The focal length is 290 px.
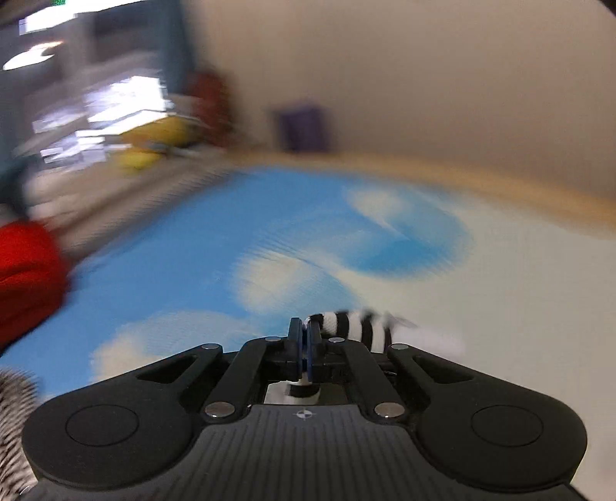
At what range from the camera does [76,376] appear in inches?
12.84

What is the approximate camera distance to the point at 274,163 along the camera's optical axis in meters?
1.06

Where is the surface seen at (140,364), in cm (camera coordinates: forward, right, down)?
(33.8, -23.2, 14.6)

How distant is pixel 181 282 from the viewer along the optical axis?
0.50 meters

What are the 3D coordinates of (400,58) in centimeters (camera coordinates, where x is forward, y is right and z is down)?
(79.9, 33.2, -70.8)

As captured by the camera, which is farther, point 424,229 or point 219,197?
point 219,197

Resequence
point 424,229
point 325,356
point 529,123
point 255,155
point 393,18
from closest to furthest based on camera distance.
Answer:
point 325,356, point 424,229, point 529,123, point 393,18, point 255,155

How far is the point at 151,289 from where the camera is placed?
503mm

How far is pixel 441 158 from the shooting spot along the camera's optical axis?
0.90 meters

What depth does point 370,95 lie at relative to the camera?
964mm

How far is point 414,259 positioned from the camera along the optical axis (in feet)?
1.37

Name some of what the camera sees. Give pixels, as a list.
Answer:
- striped sleeve (354, 328)

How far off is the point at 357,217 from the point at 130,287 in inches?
19.54

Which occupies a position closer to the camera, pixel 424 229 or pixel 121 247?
pixel 424 229

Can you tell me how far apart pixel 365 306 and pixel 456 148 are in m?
0.78

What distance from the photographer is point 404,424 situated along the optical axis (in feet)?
0.18

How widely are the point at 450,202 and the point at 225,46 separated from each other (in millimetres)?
1359

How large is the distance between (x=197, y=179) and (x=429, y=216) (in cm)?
101.9
